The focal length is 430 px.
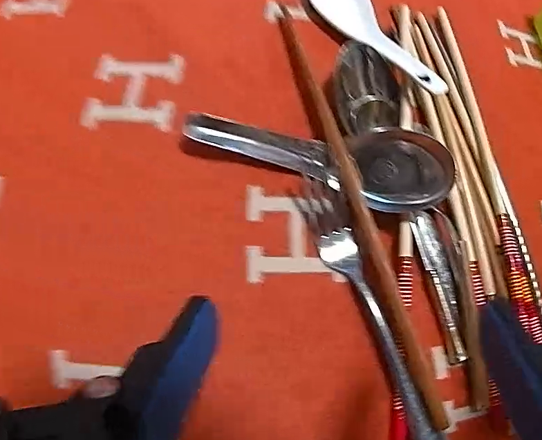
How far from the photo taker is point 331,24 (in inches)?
9.03

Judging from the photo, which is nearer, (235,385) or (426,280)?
(235,385)

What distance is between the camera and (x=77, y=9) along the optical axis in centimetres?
21.9

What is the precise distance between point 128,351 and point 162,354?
0.098 metres

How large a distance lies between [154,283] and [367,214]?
0.102 meters

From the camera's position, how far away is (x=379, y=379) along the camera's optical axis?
0.600 feet

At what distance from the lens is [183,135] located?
205 mm

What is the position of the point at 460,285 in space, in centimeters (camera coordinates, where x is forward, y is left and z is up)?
(19.3, -9.2, -3.4)

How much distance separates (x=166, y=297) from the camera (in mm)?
182

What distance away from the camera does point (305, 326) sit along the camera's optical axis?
0.611ft

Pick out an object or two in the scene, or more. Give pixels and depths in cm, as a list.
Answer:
- steel ladle bowl [404, 168]: 19.3 cm
- orange cloth [69, 155]: 19.4 cm

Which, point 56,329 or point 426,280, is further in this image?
point 426,280

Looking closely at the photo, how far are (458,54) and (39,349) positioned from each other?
28.6 centimetres

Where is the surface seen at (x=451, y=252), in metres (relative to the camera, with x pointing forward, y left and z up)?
(0.200, -0.090, -0.017)

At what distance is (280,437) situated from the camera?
17.0 cm

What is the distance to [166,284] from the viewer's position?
0.184 metres

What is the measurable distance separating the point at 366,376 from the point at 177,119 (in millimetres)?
154

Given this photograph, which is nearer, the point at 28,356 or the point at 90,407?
the point at 90,407
